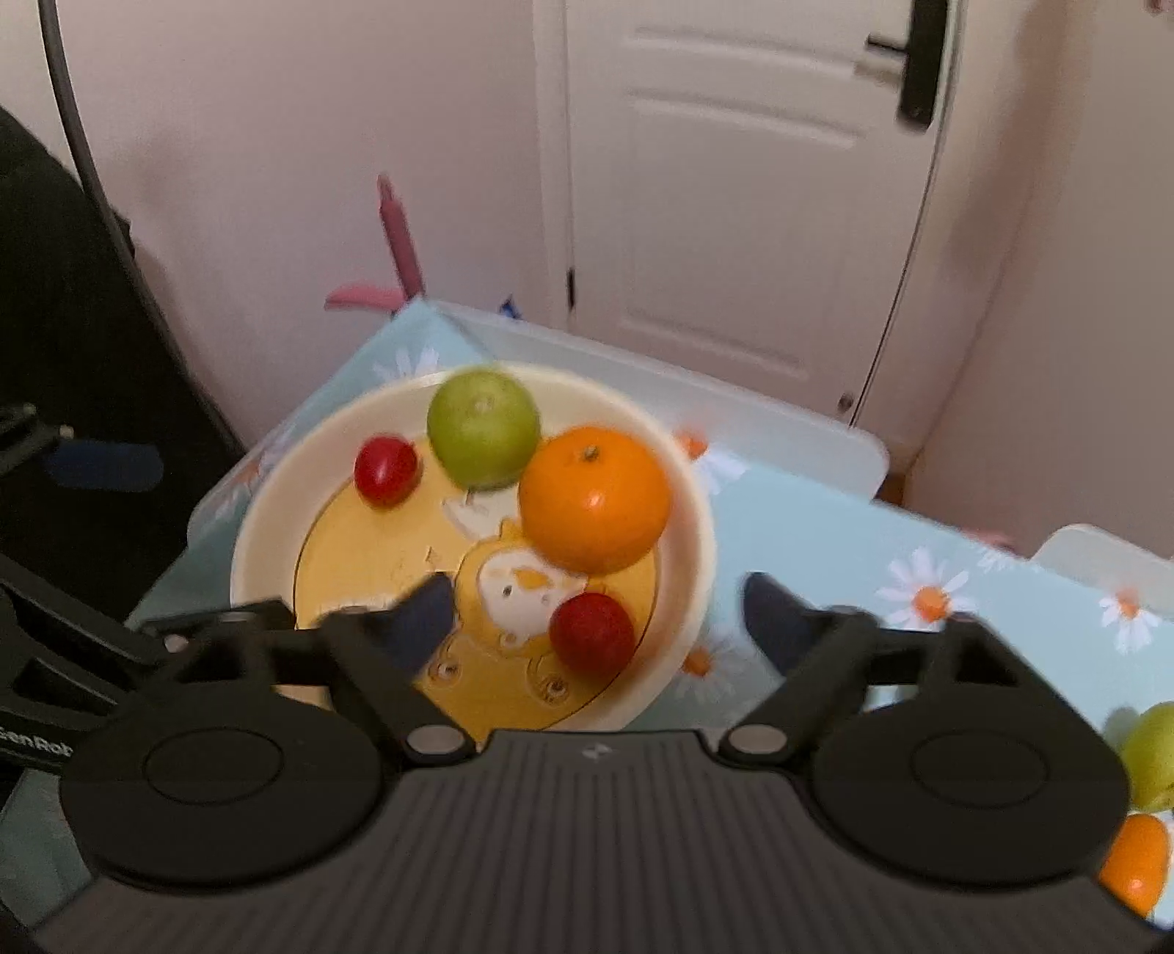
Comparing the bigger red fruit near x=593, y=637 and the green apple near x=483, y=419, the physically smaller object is the bigger red fruit.
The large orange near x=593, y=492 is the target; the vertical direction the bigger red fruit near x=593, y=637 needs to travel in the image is up.
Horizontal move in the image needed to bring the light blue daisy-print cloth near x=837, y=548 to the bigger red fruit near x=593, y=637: left.
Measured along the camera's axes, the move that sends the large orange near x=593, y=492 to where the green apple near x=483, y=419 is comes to 2 inches to the left, 1 inch up and 1 inch forward.
